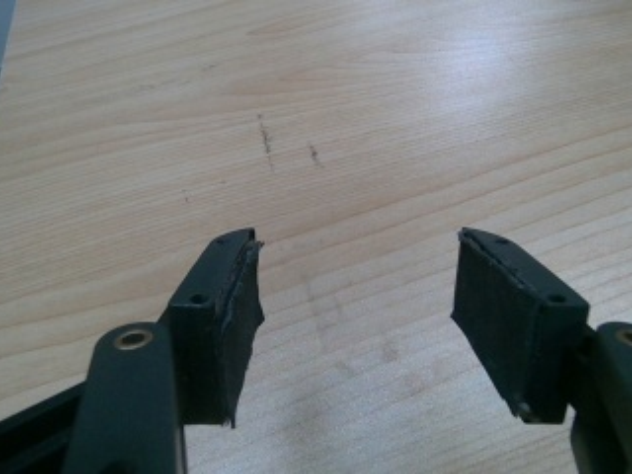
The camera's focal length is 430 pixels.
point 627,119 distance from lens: 19.9 centimetres
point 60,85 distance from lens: 26.0 centimetres
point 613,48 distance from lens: 22.8 centimetres
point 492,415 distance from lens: 13.6 centimetres
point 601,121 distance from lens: 20.0 centimetres
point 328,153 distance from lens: 20.6 centimetres
